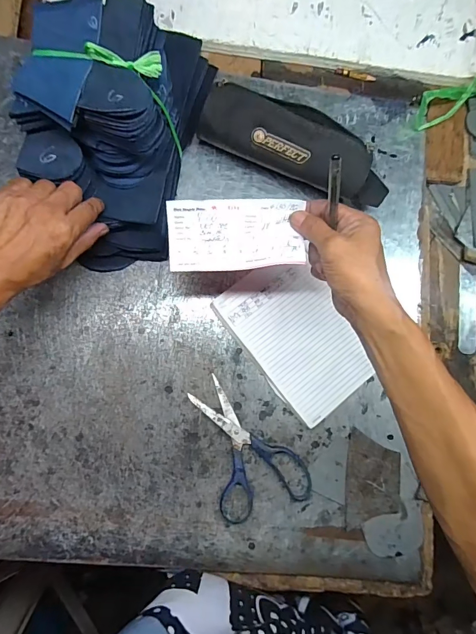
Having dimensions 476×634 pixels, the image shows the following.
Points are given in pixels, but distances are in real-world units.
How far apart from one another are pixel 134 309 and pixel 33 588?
1.096 metres

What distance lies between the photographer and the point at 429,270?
529mm

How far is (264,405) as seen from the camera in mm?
472

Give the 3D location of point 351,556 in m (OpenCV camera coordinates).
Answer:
(0.133, 0.282, 0.447)

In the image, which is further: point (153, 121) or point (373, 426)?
point (373, 426)

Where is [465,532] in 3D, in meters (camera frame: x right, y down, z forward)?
(0.179, 0.170, 0.300)

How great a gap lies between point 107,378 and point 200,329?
0.126 metres

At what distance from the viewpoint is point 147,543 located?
0.436 meters

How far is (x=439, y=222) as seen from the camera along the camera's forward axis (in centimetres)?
55.2

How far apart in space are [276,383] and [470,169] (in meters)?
0.437

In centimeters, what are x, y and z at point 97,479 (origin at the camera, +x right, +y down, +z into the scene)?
(-16.4, 18.9, 44.3)

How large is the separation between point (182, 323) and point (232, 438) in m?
0.153

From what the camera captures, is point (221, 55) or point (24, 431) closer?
point (24, 431)

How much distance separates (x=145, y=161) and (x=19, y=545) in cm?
44.8

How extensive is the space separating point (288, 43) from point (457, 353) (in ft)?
1.595

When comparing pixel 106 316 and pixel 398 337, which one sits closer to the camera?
pixel 398 337

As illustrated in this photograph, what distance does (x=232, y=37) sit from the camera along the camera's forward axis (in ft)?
1.669

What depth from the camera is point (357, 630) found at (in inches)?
19.55

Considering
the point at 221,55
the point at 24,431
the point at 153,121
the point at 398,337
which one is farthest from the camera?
the point at 221,55

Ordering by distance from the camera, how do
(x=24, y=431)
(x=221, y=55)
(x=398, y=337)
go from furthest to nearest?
(x=221, y=55)
(x=24, y=431)
(x=398, y=337)

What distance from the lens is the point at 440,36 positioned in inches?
20.97

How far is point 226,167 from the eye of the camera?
0.506 meters

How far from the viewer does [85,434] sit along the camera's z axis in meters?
0.448
